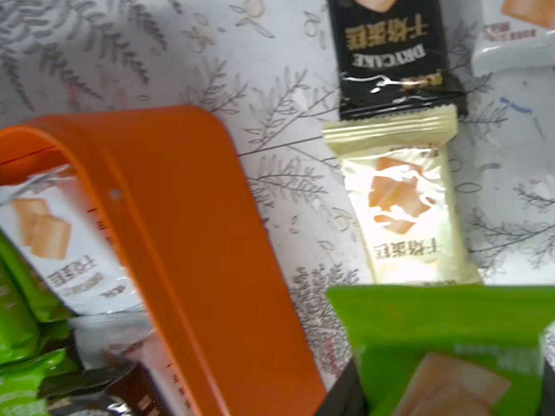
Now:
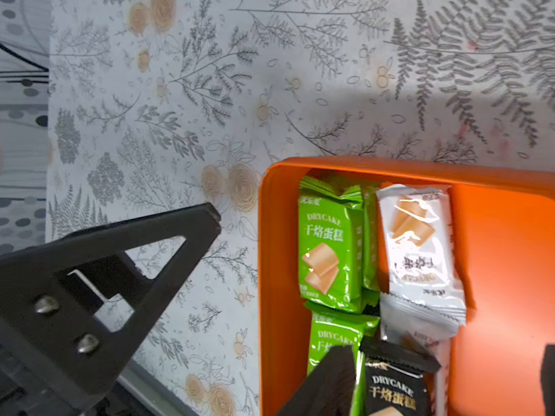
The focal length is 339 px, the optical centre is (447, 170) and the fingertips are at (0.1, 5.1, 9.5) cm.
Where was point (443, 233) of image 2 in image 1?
[84, 221]
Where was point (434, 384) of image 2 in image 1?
[150, 386]
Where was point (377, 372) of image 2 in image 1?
[65, 411]
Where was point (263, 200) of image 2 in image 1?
out of view
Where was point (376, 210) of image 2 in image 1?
out of view
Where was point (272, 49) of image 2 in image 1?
out of view
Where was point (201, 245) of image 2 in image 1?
out of view
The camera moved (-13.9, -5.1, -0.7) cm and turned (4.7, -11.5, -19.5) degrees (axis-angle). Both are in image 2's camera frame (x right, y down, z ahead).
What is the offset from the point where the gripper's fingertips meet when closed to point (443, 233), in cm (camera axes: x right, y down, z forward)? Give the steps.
Same point in image 1: (84, 221)
Lens distortion: small
Without the rotation = (84, 221) rotated by (-4.7, 11.5, 19.5) degrees = (203, 144)
Parallax in x = 203 − 443 = -240 px
Pixels from centre = 203 − 447 = -244 px
Depth = (focal length × move right − pixels from centre × move ahead) ÷ parallax = (339 × (-13.9) − (-244) × (-0.7)) ÷ (-240) = (-4712.1 − 170.8) ÷ (-240) = -4882.9 ÷ (-240) = 20.3 cm
Right of the camera ≈ -0.2 cm
Down from the camera ≈ 3.5 cm
From the fingertips = (right, down, depth) − fingertips = (-0.2, 3.5, 20.3) − (0.1, 5.1, 9.5) = (-0.3, -1.6, 10.8) cm
Between the fingers? no
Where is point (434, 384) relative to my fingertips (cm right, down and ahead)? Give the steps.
Same point in image 1: (150, 386)
Lens distortion: small
Without the rotation = (150, 386) rotated by (-4.7, 11.5, 19.5) degrees = (194, 299)
Parallax in x = 194 − 434 = -240 px
Pixels from centre = 194 − 447 = -253 px
Depth = (focal length × move right − pixels from centre × move ahead) ÷ parallax = (339 × (-13.9) − (-253) × (-0.7)) ÷ (-240) = (-4712.1 − 177.1) ÷ (-240) = -4889.2 ÷ (-240) = 20.4 cm
Right of the camera ≈ -0.8 cm
Down from the camera ≈ 12.0 cm
From the fingertips = (right, down, depth) − fingertips = (-0.8, 12.0, 20.4) − (0.1, 5.1, 9.5) = (-0.9, 6.9, 10.9) cm
Between the fingers? no
